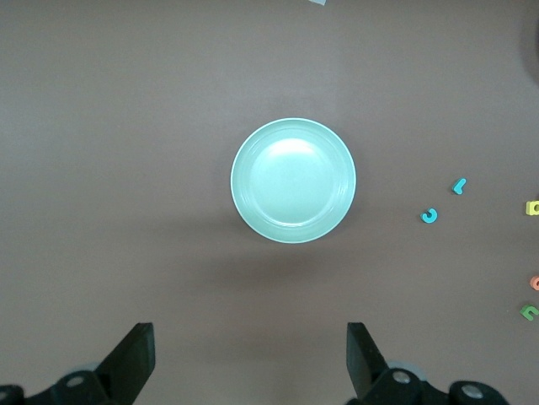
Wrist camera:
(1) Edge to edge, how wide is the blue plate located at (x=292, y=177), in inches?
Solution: About 7.7 in, judging by the image.
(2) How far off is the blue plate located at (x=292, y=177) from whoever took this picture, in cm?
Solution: About 53.0 cm from the camera.
